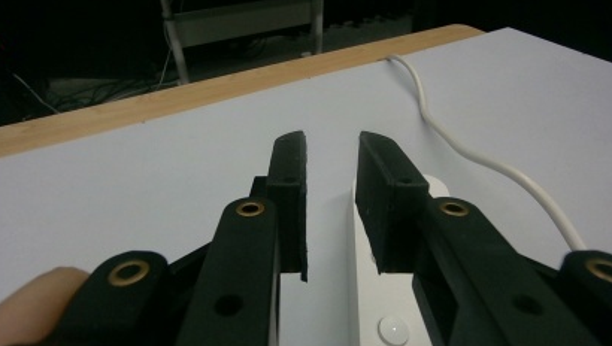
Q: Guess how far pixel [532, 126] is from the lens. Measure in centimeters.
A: It's 34 cm away.
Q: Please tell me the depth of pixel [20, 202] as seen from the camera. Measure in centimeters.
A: 27 cm, roughly.
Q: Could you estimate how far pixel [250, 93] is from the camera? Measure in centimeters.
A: That's 40 cm.
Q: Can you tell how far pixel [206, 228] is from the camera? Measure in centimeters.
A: It's about 24 cm away.
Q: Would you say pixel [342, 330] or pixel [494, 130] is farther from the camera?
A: The farther one is pixel [494, 130].
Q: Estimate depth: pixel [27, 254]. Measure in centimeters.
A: It's roughly 23 cm from the lens.
